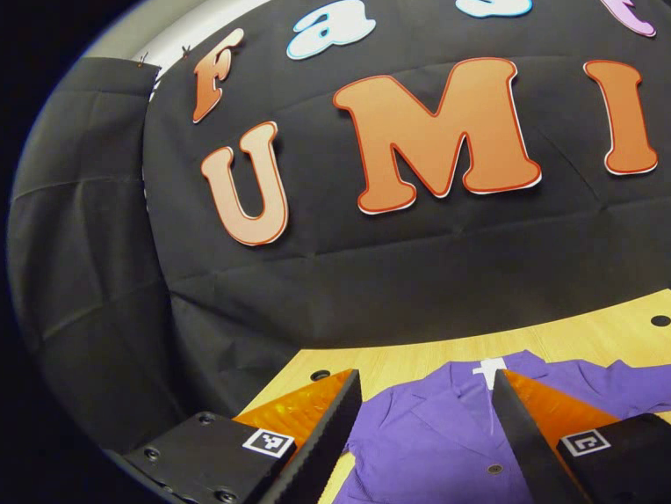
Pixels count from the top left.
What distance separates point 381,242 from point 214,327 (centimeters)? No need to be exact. 43 centimetres
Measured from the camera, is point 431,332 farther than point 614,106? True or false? true
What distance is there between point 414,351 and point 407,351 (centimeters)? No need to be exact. 1 centimetre
